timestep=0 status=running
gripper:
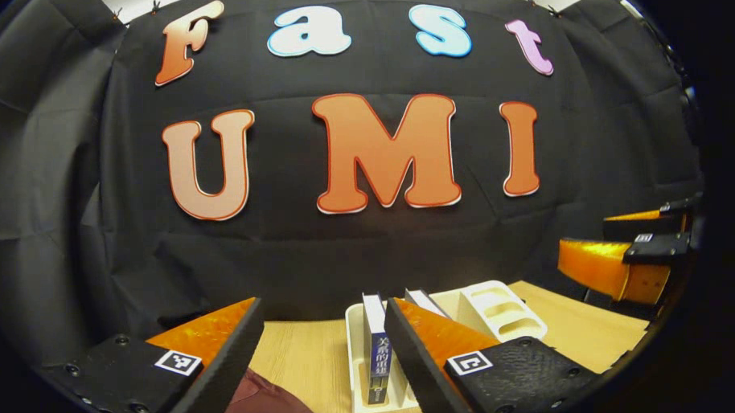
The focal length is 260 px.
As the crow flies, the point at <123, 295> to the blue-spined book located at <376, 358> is 29.0 in.
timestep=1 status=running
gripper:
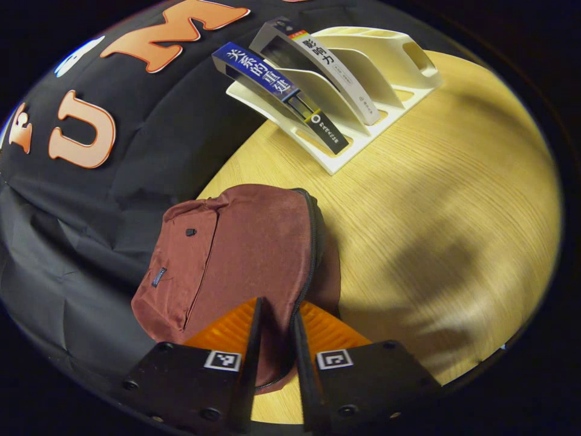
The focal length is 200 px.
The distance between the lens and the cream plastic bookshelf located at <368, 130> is 9.4 in.
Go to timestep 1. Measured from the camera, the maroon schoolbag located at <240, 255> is 7.3 in away.
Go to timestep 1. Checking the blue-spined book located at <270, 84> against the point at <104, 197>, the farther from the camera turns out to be the point at <104, 197>.
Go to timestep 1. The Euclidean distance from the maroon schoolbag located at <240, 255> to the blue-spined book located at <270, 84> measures 9.0 in.
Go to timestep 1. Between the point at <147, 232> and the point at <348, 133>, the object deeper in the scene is the point at <147, 232>.
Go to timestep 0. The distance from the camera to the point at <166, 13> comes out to 18.0 in.
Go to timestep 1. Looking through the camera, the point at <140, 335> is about 15.4 in away.
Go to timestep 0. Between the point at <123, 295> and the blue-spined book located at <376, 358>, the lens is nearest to the blue-spined book located at <376, 358>.
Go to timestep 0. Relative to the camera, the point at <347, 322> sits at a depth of 18.0 in.
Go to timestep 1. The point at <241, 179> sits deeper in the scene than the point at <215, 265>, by 11.3 in.
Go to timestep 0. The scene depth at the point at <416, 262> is 27.4 in.
